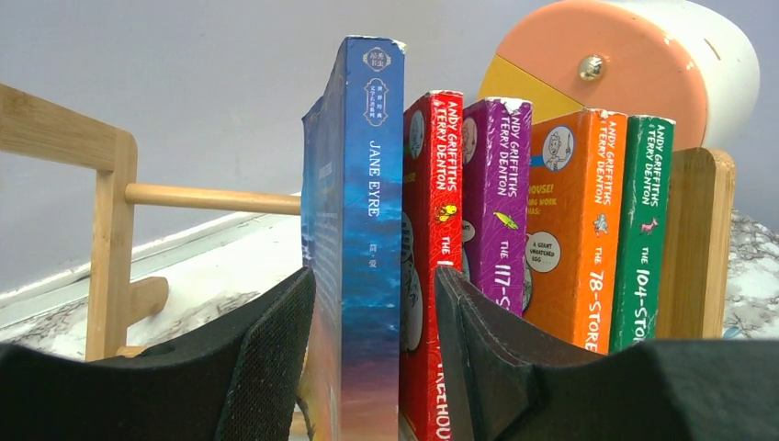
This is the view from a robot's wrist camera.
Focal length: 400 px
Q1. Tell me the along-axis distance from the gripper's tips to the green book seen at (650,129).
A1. Roughly 75 millimetres.

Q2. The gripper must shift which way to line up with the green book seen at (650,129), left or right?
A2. Easy: right.

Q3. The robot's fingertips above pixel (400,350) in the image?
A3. Yes.

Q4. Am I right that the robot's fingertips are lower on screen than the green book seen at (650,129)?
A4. Yes.

